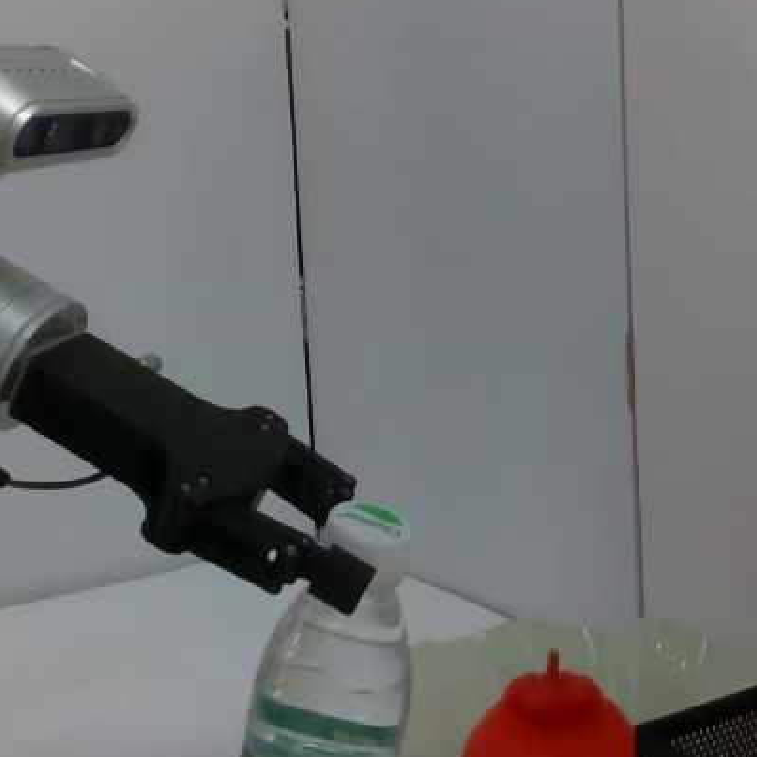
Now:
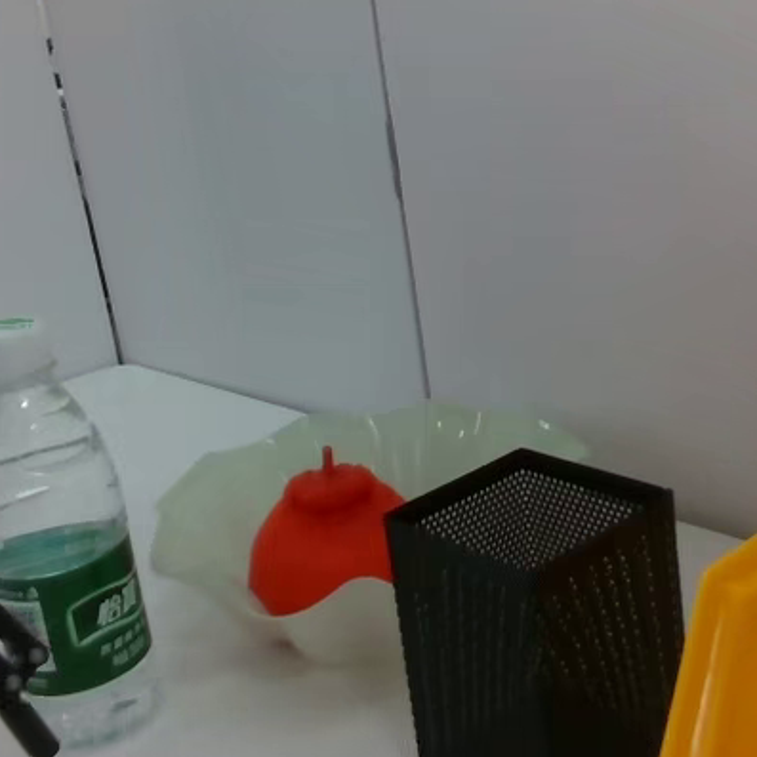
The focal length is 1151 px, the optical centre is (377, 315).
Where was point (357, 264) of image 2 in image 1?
[579, 469]
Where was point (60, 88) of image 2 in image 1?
[301, 273]
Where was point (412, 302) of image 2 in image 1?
[634, 514]
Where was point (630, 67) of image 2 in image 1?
out of view
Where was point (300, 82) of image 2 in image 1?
[540, 288]
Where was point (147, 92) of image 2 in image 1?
[386, 284]
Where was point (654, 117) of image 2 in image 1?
out of view
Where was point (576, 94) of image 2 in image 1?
out of view
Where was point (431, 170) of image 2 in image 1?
[669, 385]
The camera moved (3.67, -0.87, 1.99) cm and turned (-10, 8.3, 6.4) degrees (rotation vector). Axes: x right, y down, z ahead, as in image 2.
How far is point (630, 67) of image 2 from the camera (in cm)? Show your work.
Match in image 1: out of view, so can't triangulate
Depth ≈ 54.6 cm
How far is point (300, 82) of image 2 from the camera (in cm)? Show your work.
Match in image 1: (540, 288)
Lens distortion: small
With the camera's turn undone = (540, 288) rotated by (10, -8.3, -6.4) degrees = (358, 76)
Disparity in x = 358 - 300 = 58 px
Pixels from centre = 358 - 377 = -19 px
Depth = (focal length · move right - pixels from centre · move ahead) / disparity = (1151 · 3.67 - (-19) · 1.99) / 58 = (4224.17 - (-37.81)) / 58 = 4261.98 / 58 = 73.5 cm
